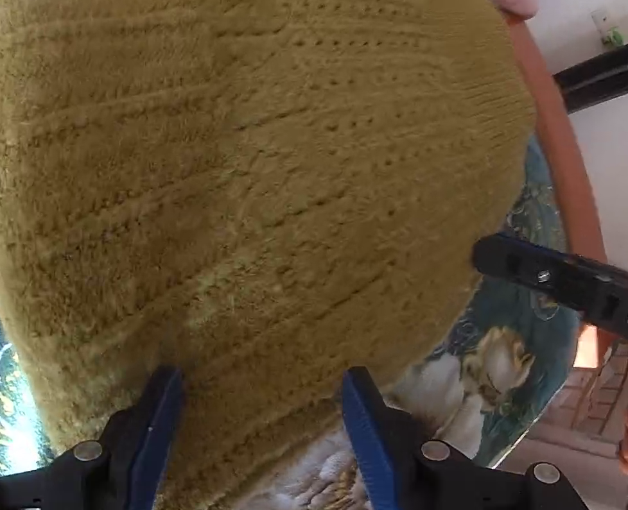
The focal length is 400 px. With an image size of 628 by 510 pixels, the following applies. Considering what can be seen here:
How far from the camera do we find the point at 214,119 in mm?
114

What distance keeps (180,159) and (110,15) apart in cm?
5.2

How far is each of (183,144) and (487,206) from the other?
0.153 meters

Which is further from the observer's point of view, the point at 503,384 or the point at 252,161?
the point at 503,384

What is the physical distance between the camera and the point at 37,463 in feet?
0.513

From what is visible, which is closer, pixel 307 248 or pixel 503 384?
pixel 307 248

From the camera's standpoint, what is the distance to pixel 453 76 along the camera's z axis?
179 mm

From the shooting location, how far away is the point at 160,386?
9.0 cm

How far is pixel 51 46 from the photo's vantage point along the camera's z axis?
79 millimetres

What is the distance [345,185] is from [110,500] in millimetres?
118

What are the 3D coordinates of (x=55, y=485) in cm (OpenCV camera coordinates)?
(-4.7, 4.3, 5.3)

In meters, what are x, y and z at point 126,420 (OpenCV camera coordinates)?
(-0.042, 0.038, 0.077)

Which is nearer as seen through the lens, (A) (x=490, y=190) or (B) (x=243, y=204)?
(B) (x=243, y=204)

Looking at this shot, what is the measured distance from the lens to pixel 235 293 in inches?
4.46

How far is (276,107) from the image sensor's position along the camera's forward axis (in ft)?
0.416

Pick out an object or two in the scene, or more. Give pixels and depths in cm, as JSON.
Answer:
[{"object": "mustard-yellow knitted sweater", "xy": [233, 154], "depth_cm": 11.7}]

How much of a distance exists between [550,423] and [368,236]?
114.5 centimetres

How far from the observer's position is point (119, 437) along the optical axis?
0.072 meters
